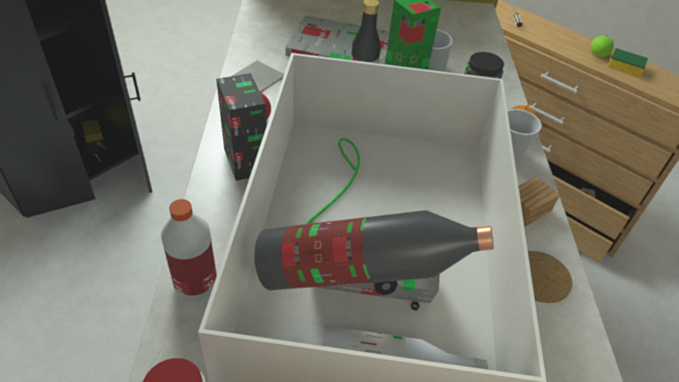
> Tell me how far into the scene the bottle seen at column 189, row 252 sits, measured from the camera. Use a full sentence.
In this image, the depth of the bottle seen at column 189, row 252 is roughly 31.1 inches.
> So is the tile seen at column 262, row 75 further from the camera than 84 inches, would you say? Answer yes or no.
No.
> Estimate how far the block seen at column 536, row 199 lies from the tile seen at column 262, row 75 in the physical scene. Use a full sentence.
The tile seen at column 262, row 75 and the block seen at column 536, row 199 are 26.1 inches apart.
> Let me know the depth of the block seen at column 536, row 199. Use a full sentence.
From the lens, the block seen at column 536, row 199 is about 40.0 inches away.
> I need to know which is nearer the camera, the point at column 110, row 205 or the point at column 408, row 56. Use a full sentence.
Of the two, the point at column 110, row 205 and the point at column 408, row 56, the one nearest the camera is the point at column 408, row 56.
